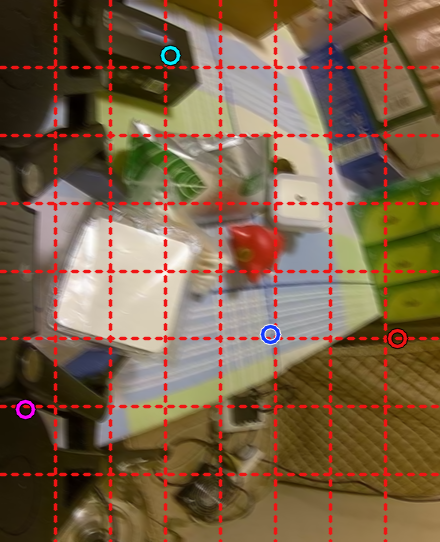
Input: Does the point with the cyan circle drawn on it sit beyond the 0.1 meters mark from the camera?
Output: yes
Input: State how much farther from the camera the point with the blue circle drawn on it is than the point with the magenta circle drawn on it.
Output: The point with the blue circle drawn on it is farther by 0.272 meters.
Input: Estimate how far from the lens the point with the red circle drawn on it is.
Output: 0.594 meters, roughly.
